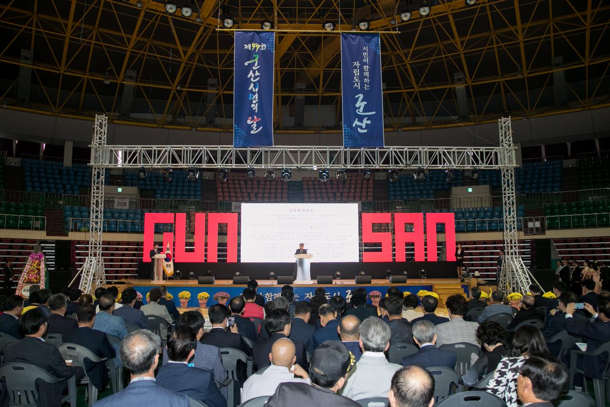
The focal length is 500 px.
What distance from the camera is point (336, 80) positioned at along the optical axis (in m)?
29.4

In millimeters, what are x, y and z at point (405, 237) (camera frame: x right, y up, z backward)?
(4138, -1409, -20328)

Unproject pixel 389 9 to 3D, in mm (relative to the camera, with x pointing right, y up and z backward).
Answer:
(3649, 8347, -21359)

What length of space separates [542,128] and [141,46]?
22.0 m

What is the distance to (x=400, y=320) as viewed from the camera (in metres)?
6.57

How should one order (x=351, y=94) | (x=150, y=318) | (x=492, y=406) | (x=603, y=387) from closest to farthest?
(x=492, y=406)
(x=603, y=387)
(x=150, y=318)
(x=351, y=94)

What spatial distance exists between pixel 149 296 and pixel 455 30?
18.7 meters

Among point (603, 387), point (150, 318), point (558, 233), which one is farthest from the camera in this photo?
point (558, 233)

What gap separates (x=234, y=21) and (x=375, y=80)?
10992mm

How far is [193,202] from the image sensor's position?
2795 cm

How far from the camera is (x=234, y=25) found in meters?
23.1

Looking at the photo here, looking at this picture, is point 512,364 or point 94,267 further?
point 94,267

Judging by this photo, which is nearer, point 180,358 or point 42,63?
point 180,358

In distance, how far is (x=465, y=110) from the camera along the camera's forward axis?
92.0 ft

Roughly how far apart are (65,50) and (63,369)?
823 inches

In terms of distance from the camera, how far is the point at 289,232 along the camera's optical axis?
20.8 metres

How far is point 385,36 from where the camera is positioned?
950 inches

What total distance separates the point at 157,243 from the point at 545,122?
846 inches

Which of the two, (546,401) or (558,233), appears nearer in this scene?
(546,401)

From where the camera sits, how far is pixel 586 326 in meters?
6.30

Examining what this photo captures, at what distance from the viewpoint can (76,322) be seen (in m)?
6.86

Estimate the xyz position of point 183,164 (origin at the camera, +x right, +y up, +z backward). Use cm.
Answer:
(-427, 135, -1734)

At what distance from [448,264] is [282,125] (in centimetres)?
1475
